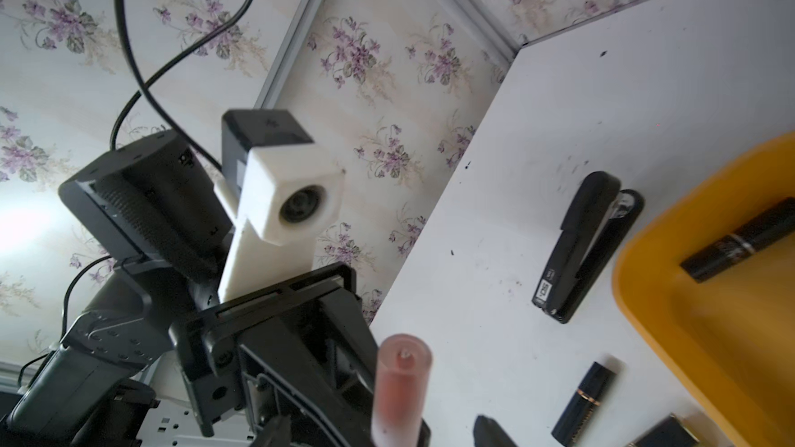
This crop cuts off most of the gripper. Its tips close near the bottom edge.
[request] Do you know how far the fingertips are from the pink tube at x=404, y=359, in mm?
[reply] I'd put it at 23 millimeters.
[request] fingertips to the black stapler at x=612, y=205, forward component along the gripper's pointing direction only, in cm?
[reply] Approximately 24.6 centimeters.
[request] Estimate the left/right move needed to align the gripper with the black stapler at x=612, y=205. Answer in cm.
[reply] It's 24.3 centimeters to the right.
